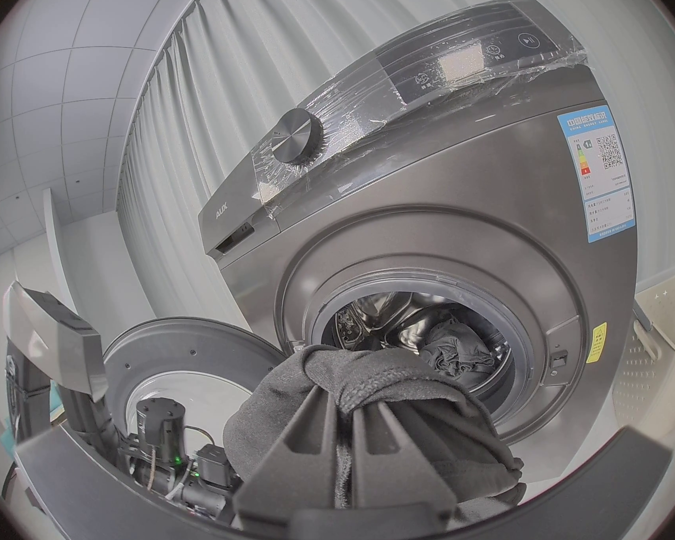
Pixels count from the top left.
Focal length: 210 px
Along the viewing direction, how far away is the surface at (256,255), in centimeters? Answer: 30.6 centimeters
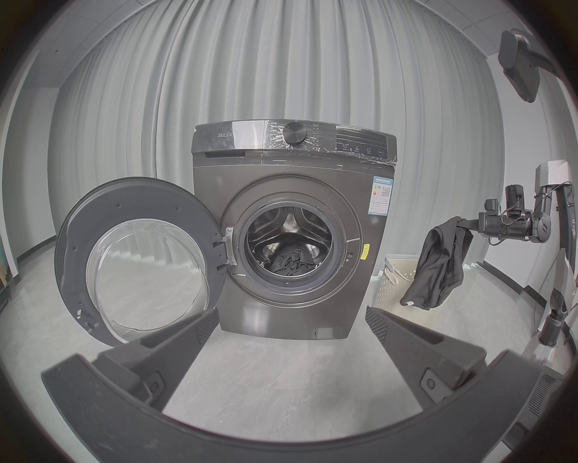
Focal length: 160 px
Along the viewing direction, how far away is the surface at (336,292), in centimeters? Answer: 53.4 centimeters
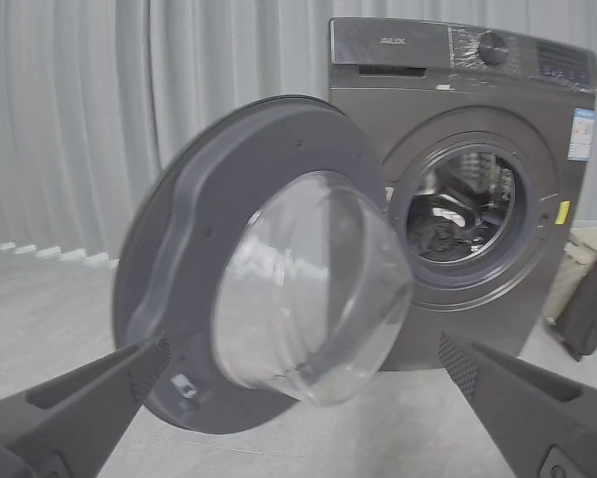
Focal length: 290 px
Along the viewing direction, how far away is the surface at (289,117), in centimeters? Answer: 27.0 centimeters
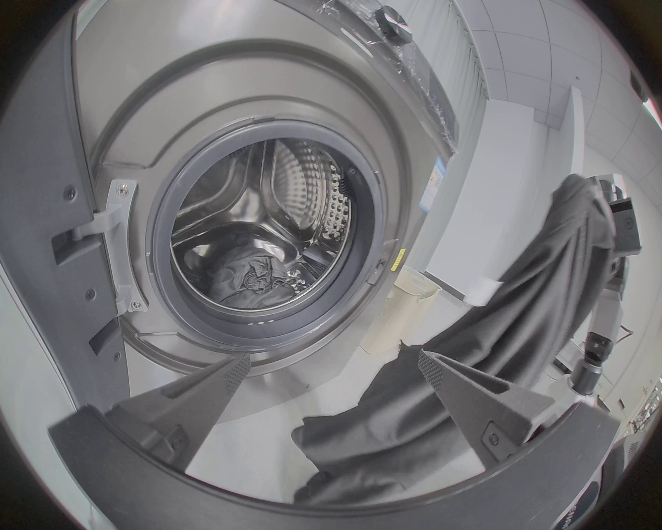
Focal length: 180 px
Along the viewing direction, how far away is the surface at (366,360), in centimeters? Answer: 73.0 centimeters
